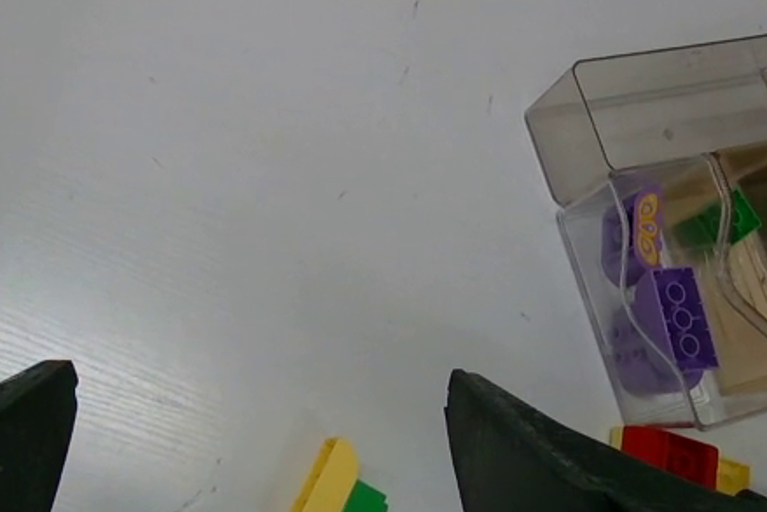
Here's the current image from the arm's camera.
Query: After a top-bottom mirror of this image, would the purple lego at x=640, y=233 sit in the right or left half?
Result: right
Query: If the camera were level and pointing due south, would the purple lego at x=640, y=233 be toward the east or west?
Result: west
